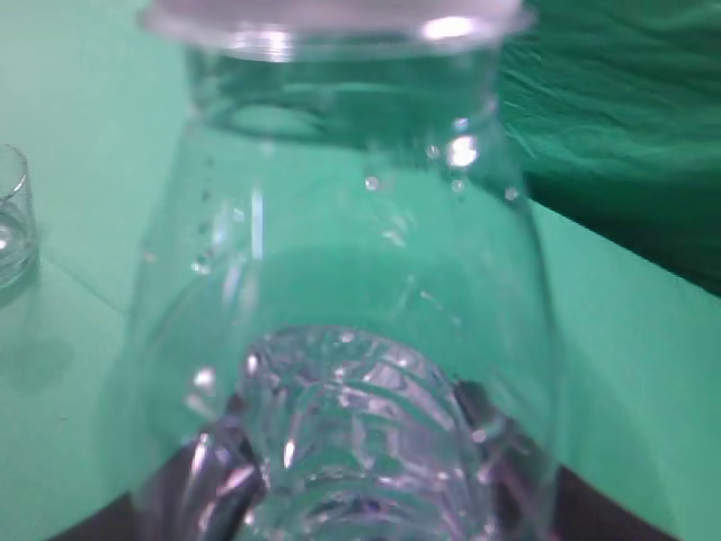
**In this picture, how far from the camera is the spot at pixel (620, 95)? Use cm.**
50.4 cm

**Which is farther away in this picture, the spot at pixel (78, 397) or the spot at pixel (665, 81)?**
The spot at pixel (665, 81)

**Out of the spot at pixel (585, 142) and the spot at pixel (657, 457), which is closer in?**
The spot at pixel (657, 457)

